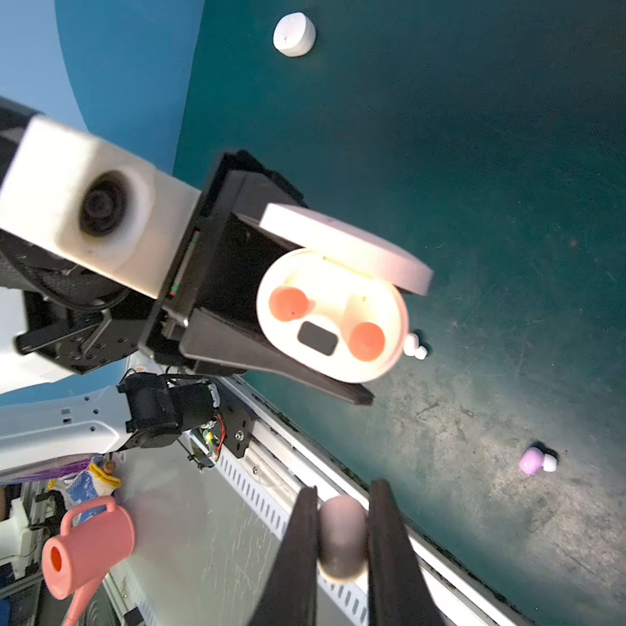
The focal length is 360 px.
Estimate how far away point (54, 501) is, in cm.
106.3
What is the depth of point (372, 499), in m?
0.09
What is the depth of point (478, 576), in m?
0.33
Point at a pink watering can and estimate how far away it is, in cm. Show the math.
Pixel: (92, 546)
Endpoints: (44, 546), (100, 582)
Apparent size = √((100 − 44)² + (582 − 546)²) = 67 px
Real size ≈ 11.7 cm
Depth = focal length × real size / apparent size = 360 × 11.7 / 67 = 62.9 cm
